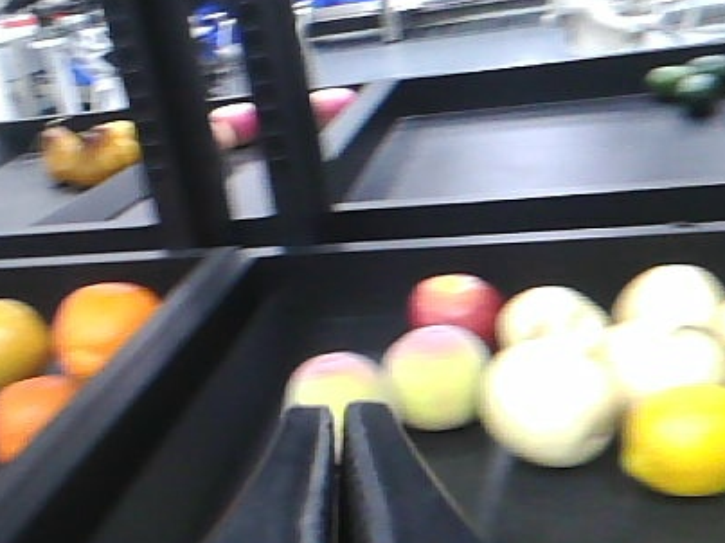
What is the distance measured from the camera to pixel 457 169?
1.26 metres

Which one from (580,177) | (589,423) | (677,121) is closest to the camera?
(589,423)

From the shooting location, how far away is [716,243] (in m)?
0.78

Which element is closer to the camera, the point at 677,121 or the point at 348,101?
the point at 677,121

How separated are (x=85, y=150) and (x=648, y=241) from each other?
3.295ft

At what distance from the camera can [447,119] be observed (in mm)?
1562

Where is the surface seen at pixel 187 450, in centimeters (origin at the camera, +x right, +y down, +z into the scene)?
(-12.6, 12.9, 64.1)

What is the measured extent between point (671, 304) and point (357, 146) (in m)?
0.66

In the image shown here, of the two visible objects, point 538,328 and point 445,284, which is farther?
point 445,284

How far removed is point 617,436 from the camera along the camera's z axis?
626 mm

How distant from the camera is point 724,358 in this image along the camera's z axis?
23.91 inches

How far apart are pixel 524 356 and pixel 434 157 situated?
0.77 metres

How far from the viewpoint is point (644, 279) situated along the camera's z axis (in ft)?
2.31

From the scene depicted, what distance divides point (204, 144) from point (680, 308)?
0.50 m

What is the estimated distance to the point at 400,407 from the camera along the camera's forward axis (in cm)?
65.2

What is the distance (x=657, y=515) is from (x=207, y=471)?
11.92 inches

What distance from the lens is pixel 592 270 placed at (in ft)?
2.65

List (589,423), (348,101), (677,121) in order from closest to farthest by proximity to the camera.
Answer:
(589,423) < (677,121) < (348,101)

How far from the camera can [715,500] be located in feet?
1.82

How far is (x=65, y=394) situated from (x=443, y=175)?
711 mm

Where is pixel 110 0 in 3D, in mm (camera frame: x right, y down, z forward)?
(-242, -260, 842)

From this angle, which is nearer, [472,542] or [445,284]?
[472,542]

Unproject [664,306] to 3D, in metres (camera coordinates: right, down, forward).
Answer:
(0.223, 0.026, 0.670)
